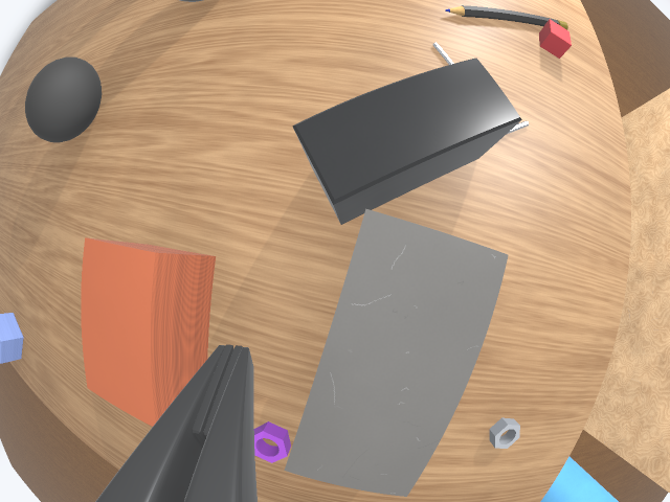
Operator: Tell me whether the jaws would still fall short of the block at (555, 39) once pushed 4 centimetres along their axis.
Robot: Yes
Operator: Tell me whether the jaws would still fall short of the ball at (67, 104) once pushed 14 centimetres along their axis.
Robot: No
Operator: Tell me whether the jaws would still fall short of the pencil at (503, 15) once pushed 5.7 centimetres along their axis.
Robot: Yes
